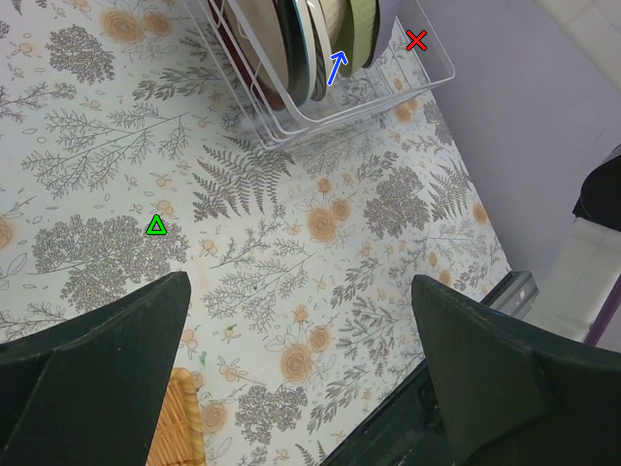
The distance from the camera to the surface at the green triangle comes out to 37.8 centimeters.
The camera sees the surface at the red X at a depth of 72.4 centimeters.
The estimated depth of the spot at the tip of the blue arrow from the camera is 42.2 centimeters.
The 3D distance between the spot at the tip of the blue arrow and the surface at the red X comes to 39.0 centimeters.
